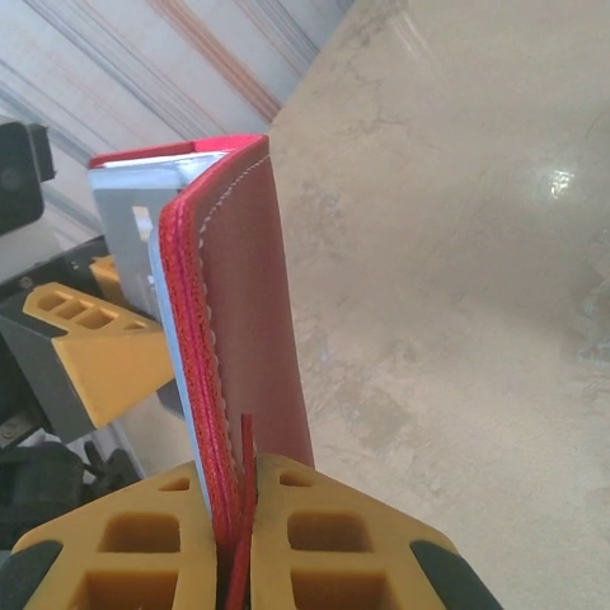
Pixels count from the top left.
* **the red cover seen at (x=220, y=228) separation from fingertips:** 2 in.
